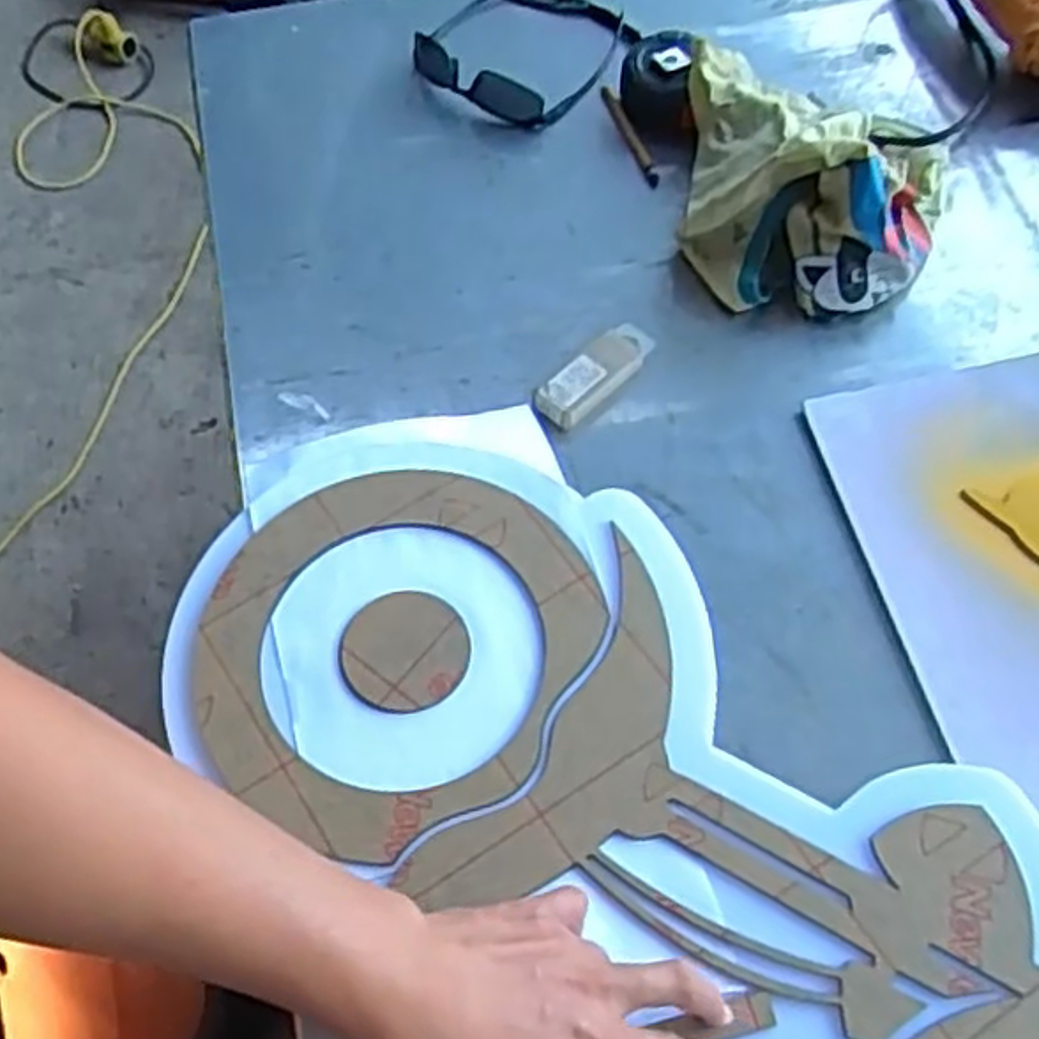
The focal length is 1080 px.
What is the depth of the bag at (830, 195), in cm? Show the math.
Endpoints: (734, 50), (735, 314)
True size ≈ 19.7 cm
Size in pixels = √((735 − 734)² + (314 − 50)²) = 264 px
Depth = focal length × true size / size in pixels = 1080 × 19.7 / 264 = 80.6 cm
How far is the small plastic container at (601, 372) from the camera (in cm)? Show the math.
Endpoints: (544, 418), (643, 331)
True size ≈ 9.3 cm
Size in pixels = √((643 − 544)² + (418 − 331)²) = 132 px
Depth = focal length × true size / size in pixels = 1080 × 9.3 / 132 = 76.1 cm
